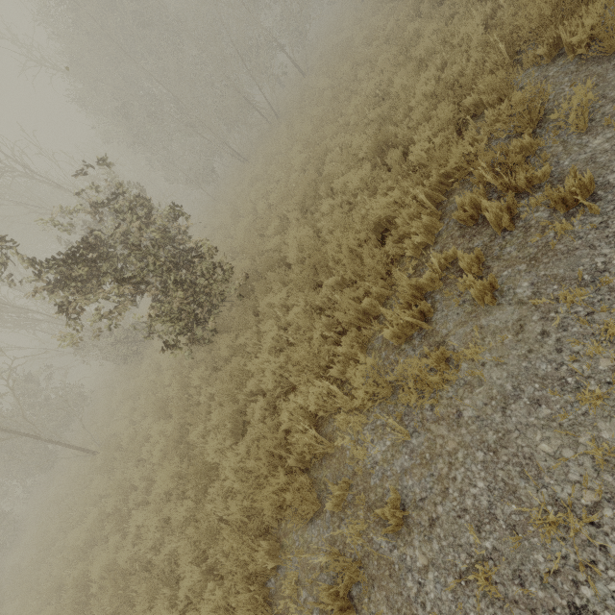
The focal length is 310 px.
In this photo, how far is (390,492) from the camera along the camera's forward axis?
9.63 ft

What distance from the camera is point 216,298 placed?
7648mm

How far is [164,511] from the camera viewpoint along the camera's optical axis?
588 centimetres

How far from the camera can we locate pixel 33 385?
16016 mm

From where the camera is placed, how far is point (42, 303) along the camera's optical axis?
13.9 m

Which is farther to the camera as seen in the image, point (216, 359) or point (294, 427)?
point (216, 359)

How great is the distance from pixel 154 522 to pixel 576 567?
6.44 meters

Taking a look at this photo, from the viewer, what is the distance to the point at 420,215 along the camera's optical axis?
478cm

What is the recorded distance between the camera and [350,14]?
19.0 meters

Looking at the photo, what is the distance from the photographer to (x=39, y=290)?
5516 mm

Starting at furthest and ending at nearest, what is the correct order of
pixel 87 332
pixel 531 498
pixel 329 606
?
pixel 87 332 → pixel 329 606 → pixel 531 498

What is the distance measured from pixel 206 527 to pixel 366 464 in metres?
2.99

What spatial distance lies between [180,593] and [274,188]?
1201 centimetres

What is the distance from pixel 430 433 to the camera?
316 centimetres

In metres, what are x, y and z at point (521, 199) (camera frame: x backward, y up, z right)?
(-3.74, 1.31, 2.60)

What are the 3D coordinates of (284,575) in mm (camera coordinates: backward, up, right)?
(-3625, -3155, -266)

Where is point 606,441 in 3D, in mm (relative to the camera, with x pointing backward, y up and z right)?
(-2168, -945, 2110)

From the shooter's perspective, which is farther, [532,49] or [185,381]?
[185,381]

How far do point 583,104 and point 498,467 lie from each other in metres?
3.87

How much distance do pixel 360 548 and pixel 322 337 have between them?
2.98 m

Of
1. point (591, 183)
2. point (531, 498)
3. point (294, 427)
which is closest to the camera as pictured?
point (531, 498)

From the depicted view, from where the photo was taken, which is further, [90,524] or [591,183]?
[90,524]

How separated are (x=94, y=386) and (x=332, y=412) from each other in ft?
76.8
